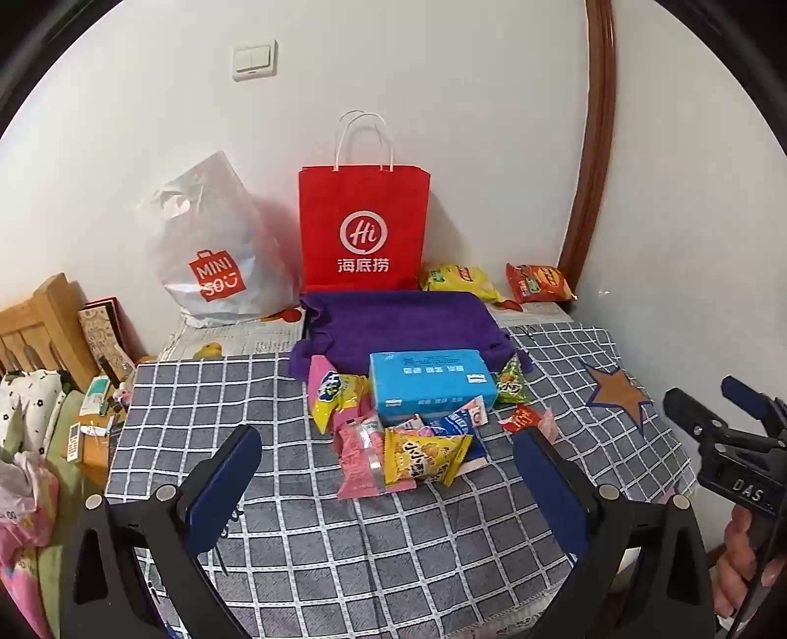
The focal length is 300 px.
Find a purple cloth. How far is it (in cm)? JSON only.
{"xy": [353, 325], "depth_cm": 54.4}
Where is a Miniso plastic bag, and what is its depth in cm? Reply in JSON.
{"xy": [211, 247], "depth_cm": 42.6}
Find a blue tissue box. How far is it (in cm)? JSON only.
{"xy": [430, 385], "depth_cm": 36.0}
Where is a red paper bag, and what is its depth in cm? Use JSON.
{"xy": [362, 216], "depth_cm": 50.0}
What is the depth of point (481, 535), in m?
0.26
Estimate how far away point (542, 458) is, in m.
0.08
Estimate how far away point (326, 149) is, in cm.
49.9
